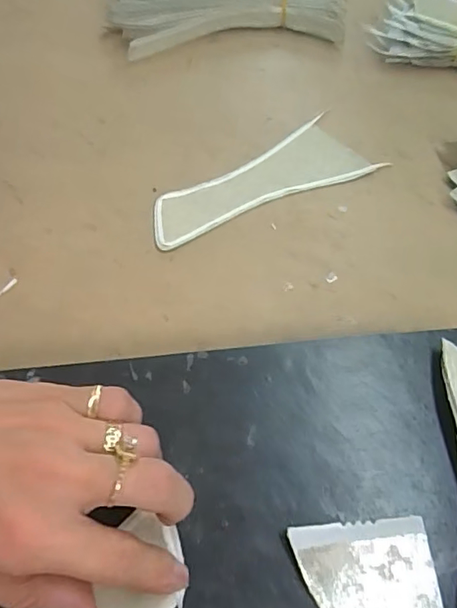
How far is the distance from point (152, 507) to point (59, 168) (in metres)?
0.245

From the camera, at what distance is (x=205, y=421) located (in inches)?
10.26

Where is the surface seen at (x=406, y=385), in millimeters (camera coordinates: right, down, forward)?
(96, 43, 268)

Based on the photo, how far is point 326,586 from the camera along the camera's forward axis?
0.754 ft

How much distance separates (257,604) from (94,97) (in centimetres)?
34.4

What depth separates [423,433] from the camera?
258 millimetres

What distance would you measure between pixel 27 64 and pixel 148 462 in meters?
0.340

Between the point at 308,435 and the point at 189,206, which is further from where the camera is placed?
the point at 189,206

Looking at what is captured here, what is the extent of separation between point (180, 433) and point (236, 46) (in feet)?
1.048

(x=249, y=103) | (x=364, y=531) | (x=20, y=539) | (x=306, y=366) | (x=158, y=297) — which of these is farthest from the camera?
(x=249, y=103)

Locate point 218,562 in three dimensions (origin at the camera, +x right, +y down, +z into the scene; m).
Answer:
(-0.004, 0.114, 0.238)

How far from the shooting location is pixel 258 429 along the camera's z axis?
0.259 m

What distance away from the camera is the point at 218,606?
0.231 m

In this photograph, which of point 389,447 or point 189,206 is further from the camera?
point 189,206

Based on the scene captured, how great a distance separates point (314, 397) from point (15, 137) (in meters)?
0.273

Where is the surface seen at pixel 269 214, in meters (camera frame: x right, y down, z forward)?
(0.029, -0.062, 0.340)

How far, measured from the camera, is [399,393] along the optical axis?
267 mm

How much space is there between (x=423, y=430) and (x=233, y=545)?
0.108 metres

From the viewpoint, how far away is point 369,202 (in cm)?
34.5

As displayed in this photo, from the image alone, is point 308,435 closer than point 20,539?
No

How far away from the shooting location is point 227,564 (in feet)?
0.780

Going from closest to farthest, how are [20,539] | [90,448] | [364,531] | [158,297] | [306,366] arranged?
[20,539] < [90,448] < [364,531] < [306,366] < [158,297]

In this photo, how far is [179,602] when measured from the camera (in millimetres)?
230
